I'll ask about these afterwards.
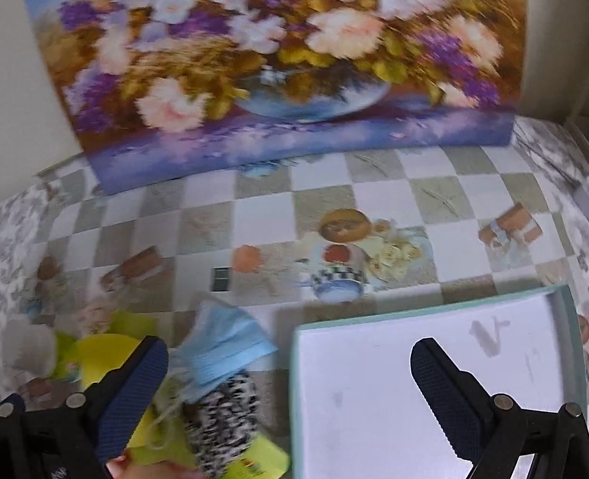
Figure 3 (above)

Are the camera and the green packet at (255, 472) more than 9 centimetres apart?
yes
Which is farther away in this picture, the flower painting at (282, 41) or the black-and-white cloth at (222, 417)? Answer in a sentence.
Of the flower painting at (282, 41) and the black-and-white cloth at (222, 417), the one farther from the camera is the flower painting.
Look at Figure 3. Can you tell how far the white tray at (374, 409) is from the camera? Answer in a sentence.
The estimated depth of the white tray at (374, 409) from the camera is 20.6 centimetres.
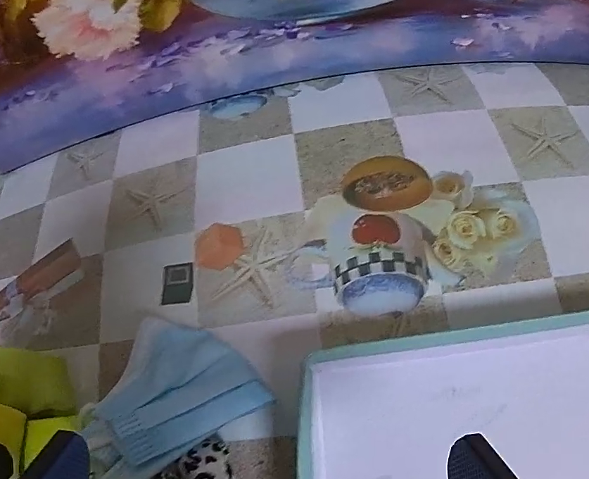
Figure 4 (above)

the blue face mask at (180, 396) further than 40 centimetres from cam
no
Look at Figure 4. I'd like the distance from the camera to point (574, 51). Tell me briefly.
Point (574, 51) has a depth from the camera of 26.8 centimetres.
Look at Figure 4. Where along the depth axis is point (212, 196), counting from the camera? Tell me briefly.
The camera is separated from point (212, 196) by 26.6 centimetres.
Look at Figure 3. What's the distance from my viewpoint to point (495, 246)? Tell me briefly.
From the lens, point (495, 246) is about 25.9 centimetres away.
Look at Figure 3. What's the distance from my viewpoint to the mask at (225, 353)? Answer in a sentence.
The z-distance from the camera to the mask at (225, 353) is 21.4 centimetres.
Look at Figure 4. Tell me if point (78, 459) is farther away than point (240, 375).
no
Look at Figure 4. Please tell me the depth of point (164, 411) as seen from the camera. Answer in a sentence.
The estimated depth of point (164, 411) from the camera is 17.4 centimetres.
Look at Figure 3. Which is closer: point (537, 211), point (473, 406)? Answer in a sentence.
Between point (537, 211) and point (473, 406), the one more in the foreground is point (473, 406).
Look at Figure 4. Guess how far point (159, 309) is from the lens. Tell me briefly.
The depth of point (159, 309) is 23.6 centimetres.
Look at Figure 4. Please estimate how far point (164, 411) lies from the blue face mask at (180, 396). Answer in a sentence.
Between point (164, 411) and the blue face mask at (180, 396), the distance is 1.0 centimetres.
